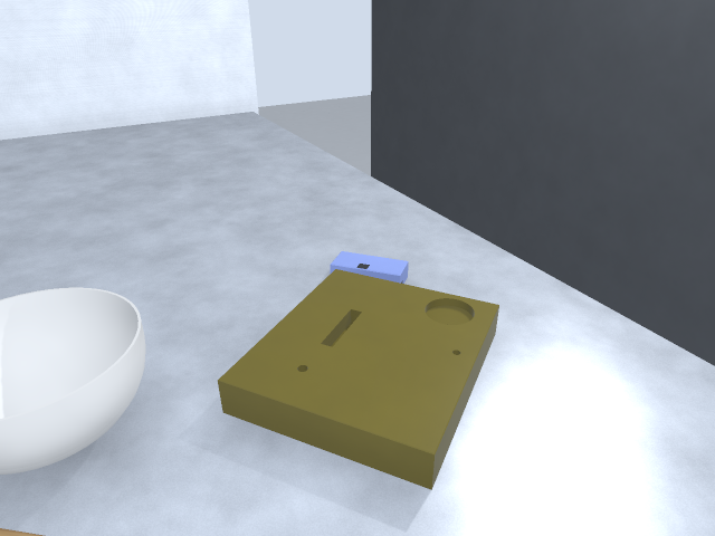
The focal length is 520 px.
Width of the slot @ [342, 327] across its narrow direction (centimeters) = 1
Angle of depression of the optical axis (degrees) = 28
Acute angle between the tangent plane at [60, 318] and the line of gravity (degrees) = 12
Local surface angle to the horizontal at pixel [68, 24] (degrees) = 90
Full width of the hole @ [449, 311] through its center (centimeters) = 4
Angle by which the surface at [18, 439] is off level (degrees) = 85
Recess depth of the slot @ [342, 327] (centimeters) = 1
